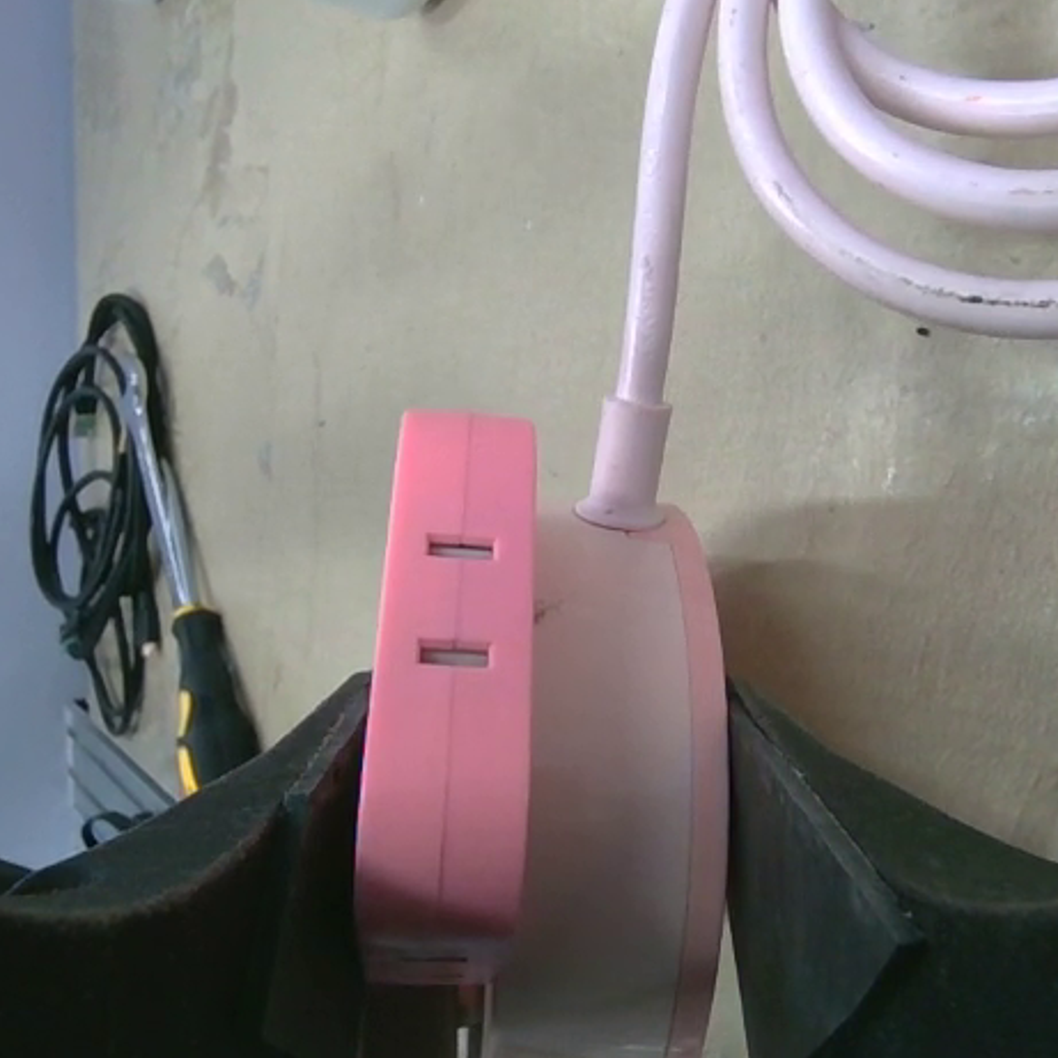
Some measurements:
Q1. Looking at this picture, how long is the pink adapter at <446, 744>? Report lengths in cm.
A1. It comes to about 6.2 centimeters.

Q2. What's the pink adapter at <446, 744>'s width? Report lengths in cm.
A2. That'd be about 1.6 centimeters.

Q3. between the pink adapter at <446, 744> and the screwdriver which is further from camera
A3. The more distant is the screwdriver.

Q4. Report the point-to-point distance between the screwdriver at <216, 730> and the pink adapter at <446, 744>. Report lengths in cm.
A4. Looks like 34.2 centimeters.

